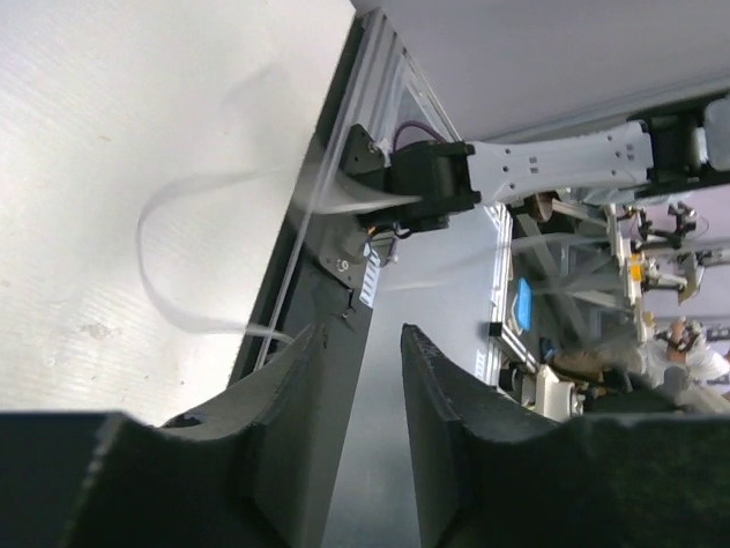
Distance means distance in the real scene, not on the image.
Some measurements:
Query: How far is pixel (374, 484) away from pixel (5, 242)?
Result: The distance is about 43.2 cm.
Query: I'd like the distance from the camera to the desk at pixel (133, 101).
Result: It's roughly 33.0 cm from the lens.
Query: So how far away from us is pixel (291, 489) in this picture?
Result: 8.4 cm from the camera.
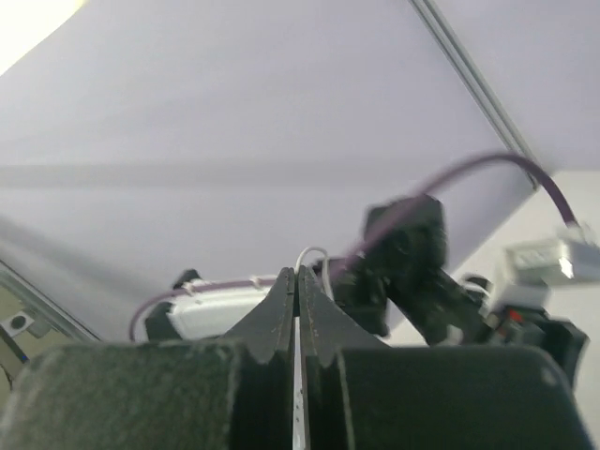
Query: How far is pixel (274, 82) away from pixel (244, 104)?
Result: The distance is about 7.9 cm.
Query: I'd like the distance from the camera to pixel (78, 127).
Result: It's roughly 70.2 cm from the lens.
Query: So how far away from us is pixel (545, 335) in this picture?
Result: 25.9 cm from the camera.
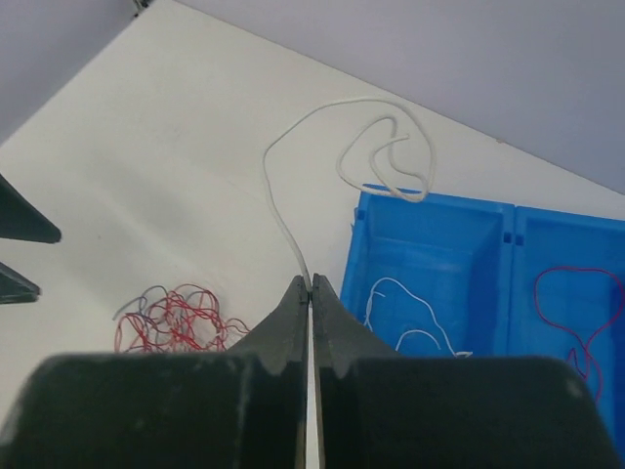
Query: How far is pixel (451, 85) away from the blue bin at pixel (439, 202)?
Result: The distance is about 21.1 cm.
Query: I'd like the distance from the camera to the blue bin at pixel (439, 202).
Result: It's roughly 38.2 cm from the lens.
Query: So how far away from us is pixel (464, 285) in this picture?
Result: 45.1 cm from the camera.
